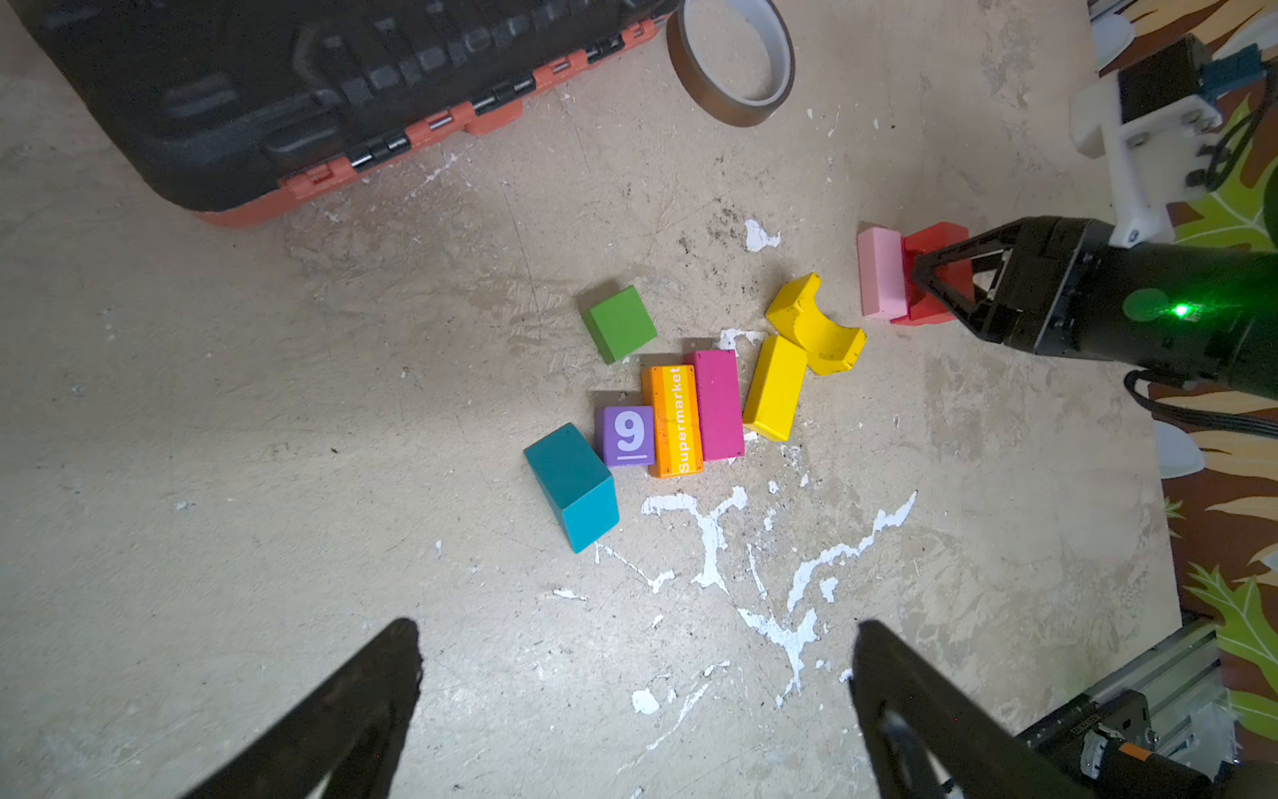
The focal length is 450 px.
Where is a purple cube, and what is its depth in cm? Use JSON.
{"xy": [623, 425], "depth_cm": 23.8}
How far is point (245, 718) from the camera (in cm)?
17.9
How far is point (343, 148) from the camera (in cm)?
17.5
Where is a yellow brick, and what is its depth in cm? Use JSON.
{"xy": [667, 381], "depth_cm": 25.2}
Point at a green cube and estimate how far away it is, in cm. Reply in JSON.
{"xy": [619, 323], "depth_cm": 24.2}
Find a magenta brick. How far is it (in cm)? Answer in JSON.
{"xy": [712, 361], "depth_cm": 26.4}
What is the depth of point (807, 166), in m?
0.330
